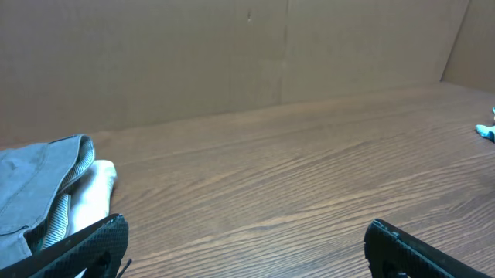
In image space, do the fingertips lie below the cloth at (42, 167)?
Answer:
Yes.
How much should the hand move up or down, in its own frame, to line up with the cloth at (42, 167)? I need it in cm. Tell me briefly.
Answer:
Move the gripper 8.4 cm down.
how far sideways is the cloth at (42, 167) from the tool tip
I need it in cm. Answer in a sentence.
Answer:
The left-right offset of the cloth at (42, 167) with respect to the end effector is 23.9 cm left.
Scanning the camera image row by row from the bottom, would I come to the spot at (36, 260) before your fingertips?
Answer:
Yes.
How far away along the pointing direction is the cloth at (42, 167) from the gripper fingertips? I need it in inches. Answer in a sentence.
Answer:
In the gripper's forward direction, the gap from the tips to the cloth at (42, 167) measures 6.9 in.
